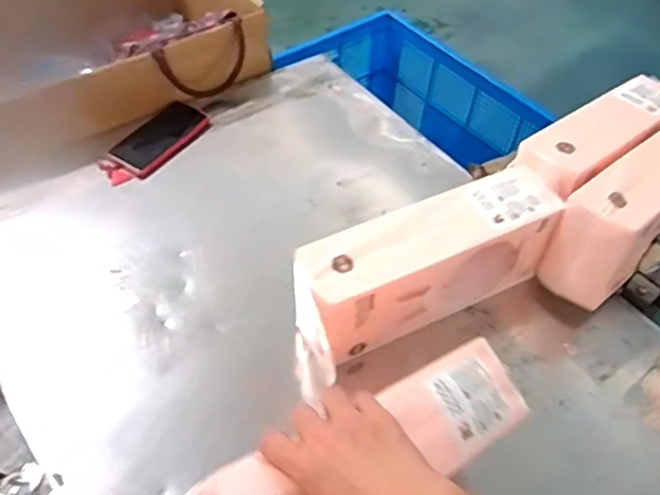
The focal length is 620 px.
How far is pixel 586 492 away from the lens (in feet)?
2.143

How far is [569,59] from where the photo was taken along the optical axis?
2.328 metres

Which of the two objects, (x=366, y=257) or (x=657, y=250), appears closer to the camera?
(x=366, y=257)

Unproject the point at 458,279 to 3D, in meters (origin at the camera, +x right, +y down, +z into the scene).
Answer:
(0.158, 0.039, 0.752)

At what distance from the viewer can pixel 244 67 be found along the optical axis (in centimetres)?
112.9

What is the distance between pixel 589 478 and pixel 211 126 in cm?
75.8

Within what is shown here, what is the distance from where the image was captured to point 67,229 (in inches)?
34.60

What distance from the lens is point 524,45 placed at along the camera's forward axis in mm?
2421

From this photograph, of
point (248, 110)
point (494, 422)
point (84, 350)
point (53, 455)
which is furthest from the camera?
point (248, 110)

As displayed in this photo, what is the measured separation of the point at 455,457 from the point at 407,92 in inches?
58.24

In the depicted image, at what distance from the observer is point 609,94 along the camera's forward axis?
2.995 ft

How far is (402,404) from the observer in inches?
20.68

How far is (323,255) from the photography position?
2.304 ft

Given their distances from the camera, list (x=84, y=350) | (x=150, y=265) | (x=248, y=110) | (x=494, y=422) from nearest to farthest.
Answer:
(x=494, y=422) < (x=84, y=350) < (x=150, y=265) < (x=248, y=110)

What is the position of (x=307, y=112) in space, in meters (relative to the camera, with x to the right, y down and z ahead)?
(-0.035, -0.225, 1.058)

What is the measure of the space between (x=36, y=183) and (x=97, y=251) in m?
0.150

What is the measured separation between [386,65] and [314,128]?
3.010ft

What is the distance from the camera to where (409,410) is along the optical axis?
52.3 centimetres

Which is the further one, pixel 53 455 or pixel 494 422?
pixel 53 455

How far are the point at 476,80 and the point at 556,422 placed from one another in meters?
1.254

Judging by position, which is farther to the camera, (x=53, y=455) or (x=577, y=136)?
(x=577, y=136)

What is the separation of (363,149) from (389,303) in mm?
371

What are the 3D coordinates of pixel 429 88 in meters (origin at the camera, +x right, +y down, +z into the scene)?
(0.294, -0.463, 1.820)
